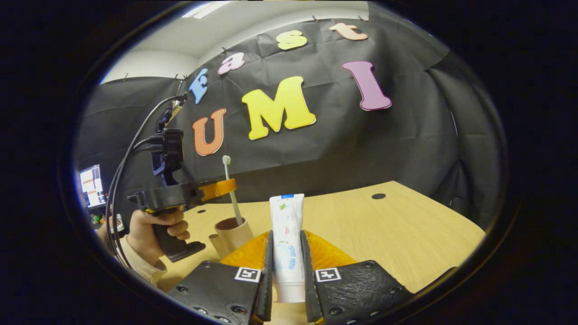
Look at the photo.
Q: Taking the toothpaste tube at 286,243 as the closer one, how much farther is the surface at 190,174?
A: 77.8 cm
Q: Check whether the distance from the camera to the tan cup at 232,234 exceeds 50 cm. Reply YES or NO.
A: NO
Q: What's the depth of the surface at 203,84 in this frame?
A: 83.6 cm
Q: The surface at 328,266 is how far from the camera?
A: 6.8 cm
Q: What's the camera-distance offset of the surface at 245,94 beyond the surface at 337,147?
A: 11.6 cm
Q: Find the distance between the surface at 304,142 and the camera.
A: 64.2 cm
